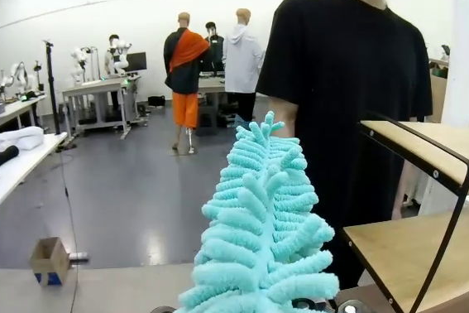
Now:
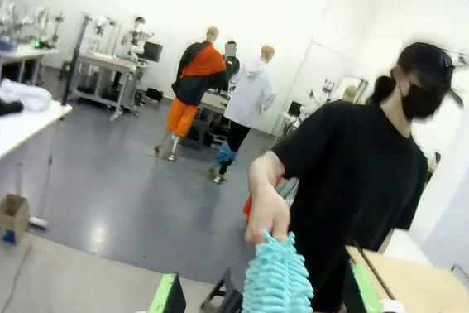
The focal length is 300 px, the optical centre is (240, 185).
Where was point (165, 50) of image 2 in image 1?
[148, 55]
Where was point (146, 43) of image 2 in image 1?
[128, 55]
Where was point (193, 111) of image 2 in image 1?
[194, 99]
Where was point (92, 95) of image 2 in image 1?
[95, 123]
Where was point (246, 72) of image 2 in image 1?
[229, 41]
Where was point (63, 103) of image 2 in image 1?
[57, 133]
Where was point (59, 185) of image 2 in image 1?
[90, 214]
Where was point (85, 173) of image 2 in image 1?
[112, 195]
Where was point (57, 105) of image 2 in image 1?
[51, 137]
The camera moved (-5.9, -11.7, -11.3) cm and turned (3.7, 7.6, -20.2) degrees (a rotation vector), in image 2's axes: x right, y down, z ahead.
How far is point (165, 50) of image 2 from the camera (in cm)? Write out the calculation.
Same point in image 1: (148, 55)
Lens distortion: too large to triangulate
Estimated depth ~ 526.0 cm
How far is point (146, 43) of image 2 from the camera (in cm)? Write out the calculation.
Same point in image 1: (128, 55)
Lens distortion: too large to triangulate
Estimated depth ~ 430.7 cm
